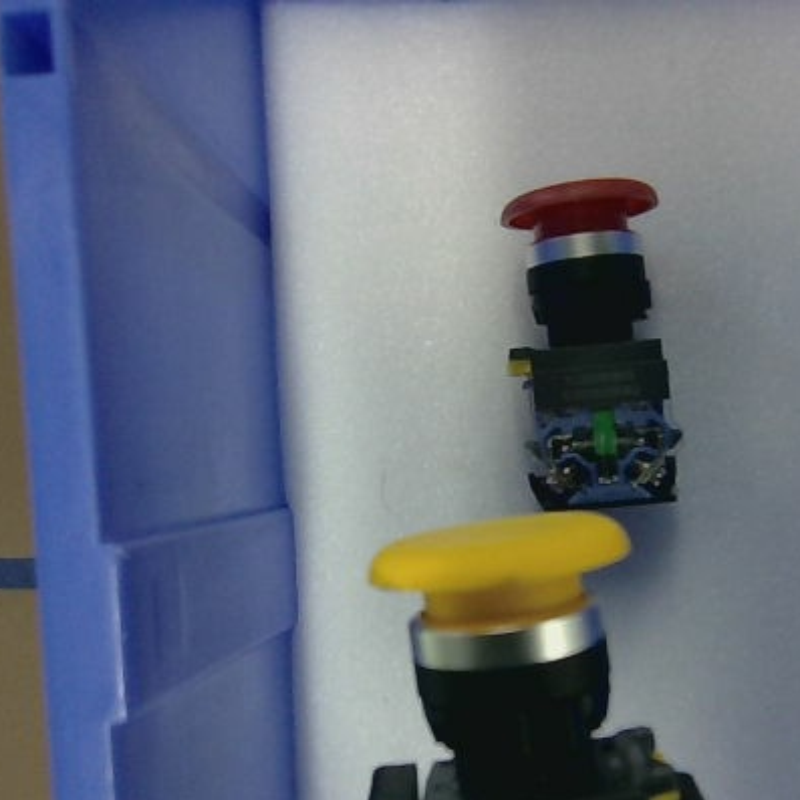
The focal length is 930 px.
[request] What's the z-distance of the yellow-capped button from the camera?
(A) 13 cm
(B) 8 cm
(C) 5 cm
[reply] A
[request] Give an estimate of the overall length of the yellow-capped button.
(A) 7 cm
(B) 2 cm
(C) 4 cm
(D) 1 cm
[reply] C
